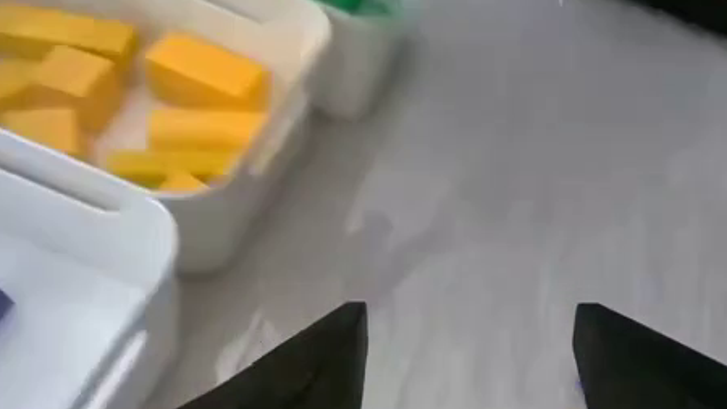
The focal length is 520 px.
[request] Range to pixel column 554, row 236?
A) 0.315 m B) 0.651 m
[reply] A
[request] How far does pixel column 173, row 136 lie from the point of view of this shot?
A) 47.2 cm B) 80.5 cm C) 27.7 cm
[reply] C
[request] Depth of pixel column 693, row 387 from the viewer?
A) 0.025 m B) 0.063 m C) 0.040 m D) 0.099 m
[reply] B
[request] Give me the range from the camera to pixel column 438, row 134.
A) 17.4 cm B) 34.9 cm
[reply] B
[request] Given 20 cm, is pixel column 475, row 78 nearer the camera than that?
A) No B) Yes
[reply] A
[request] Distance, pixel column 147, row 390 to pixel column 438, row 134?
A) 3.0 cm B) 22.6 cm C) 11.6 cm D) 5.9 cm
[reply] B
